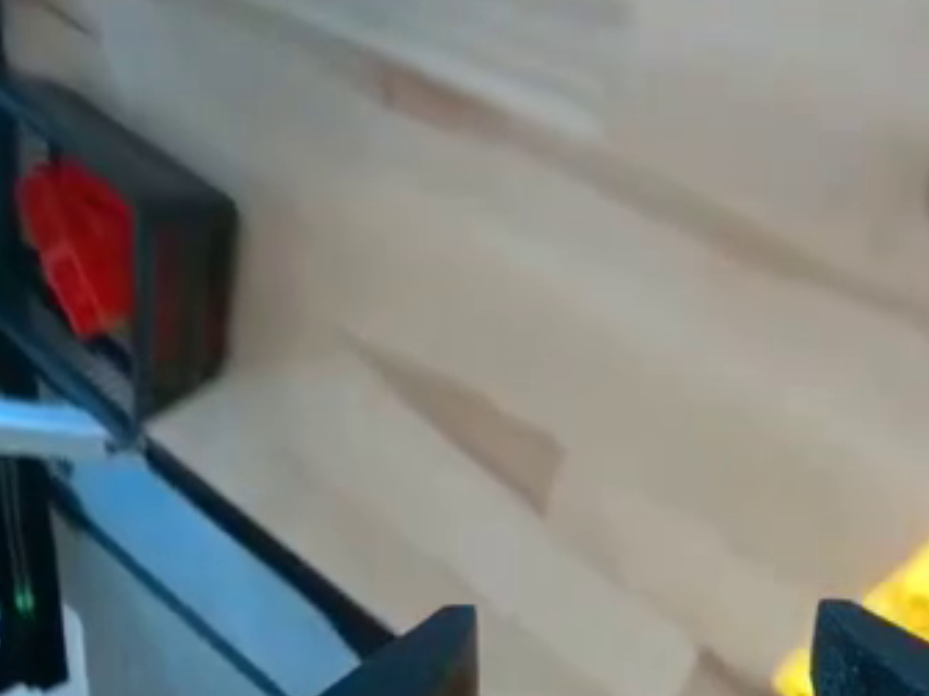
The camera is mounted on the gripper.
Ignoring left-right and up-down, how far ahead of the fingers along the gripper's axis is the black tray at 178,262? ~0.261 m
